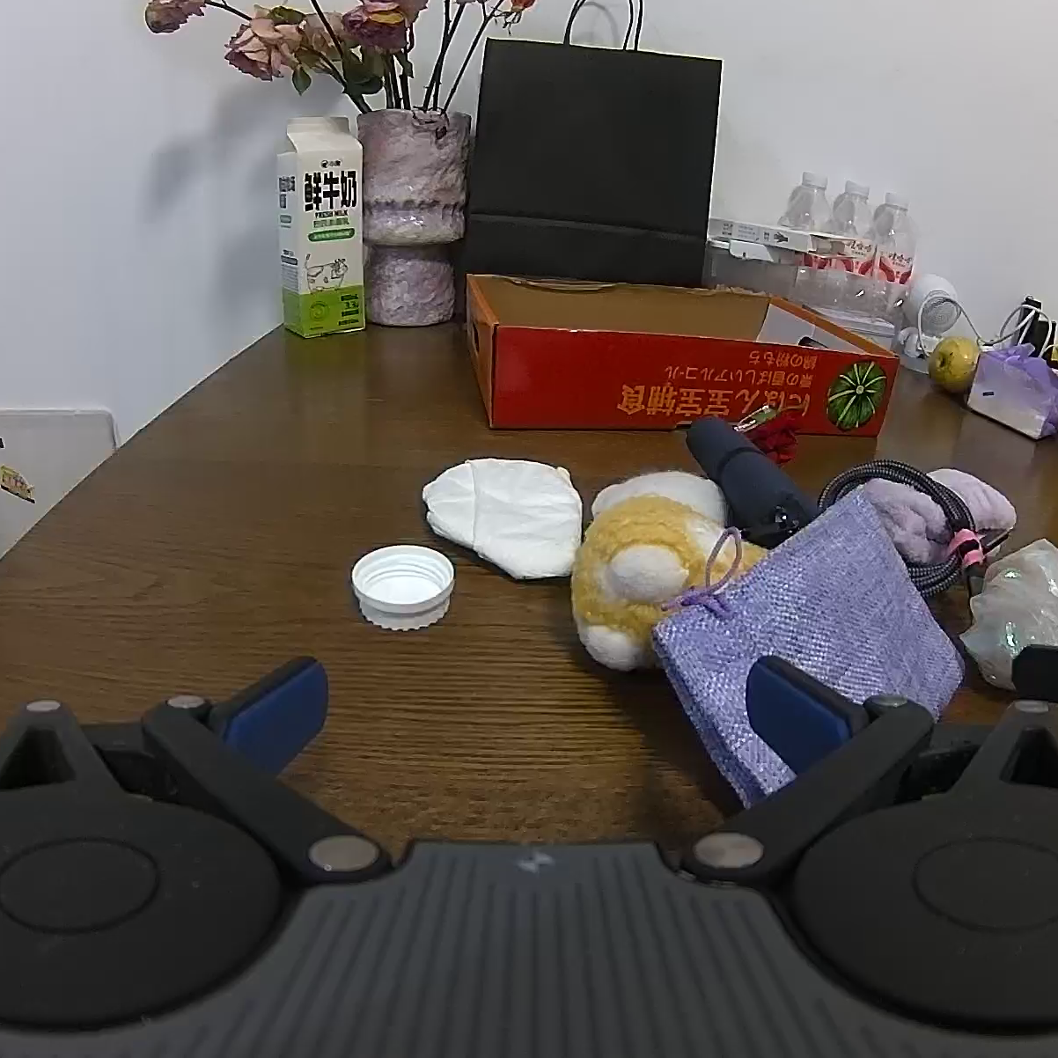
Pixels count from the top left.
If the white cap seen at [403, 588] rolls and bumps the purple cloth pouch, does the purple cloth pouch get pushed left or right as the camera sees it?
Right
Hit the milk carton seen at [320, 226] from its right side, as seen in the image: would it move toward the picture's middle?
No
Would denying that the white cap seen at [403, 588] is to the left of the yellow plush toy be a mistake?
Yes
